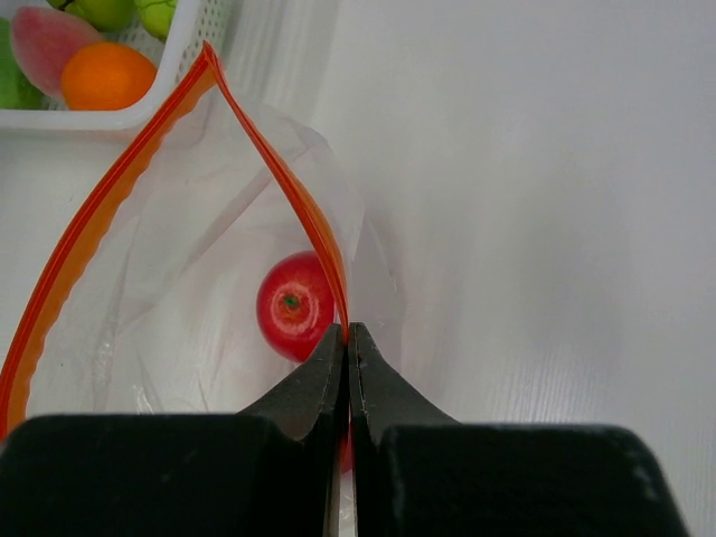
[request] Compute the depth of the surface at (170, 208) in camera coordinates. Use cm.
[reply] 35.5 centimeters.
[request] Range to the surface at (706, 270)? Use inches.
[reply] 11.7 inches.
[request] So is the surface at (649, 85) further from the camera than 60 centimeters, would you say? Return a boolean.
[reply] False
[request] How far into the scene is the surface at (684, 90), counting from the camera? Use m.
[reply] 0.326 meters.
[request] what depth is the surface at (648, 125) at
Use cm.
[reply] 32.5 centimeters.
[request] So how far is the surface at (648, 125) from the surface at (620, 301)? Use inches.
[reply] 5.4 inches.
